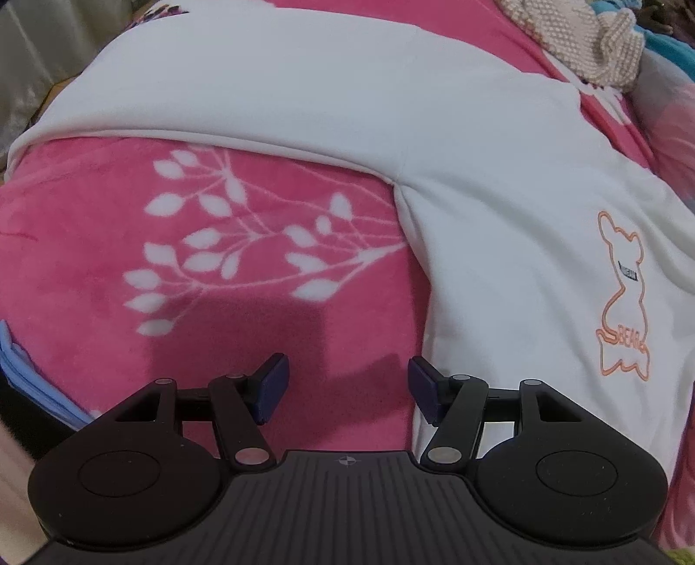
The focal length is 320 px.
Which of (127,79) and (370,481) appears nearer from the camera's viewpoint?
(370,481)

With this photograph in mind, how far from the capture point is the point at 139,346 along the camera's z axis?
14.4 centimetres

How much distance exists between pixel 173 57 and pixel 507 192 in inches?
10.71

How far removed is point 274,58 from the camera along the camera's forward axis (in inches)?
7.57

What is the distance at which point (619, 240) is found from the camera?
25.5 centimetres

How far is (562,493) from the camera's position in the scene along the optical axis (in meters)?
0.045

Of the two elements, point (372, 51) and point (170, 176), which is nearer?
point (170, 176)

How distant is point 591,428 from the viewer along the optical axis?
0.062m

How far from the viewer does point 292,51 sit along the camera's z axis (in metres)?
0.197

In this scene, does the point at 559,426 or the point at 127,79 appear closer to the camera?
the point at 559,426

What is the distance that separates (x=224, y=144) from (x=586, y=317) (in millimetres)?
300

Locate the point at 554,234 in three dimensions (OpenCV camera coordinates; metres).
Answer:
(0.164, -0.042, 0.224)

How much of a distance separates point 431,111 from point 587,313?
0.207 m

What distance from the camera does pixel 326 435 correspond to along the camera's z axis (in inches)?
6.39

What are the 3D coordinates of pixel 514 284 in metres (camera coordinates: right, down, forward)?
(0.112, -0.002, 0.204)

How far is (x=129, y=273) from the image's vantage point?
14.8cm

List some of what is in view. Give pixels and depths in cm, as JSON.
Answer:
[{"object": "pink blanket", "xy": [209, 244], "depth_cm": 16.2}, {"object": "white sweatshirt", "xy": [500, 183], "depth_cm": 21.6}]

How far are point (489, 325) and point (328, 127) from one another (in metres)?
0.160
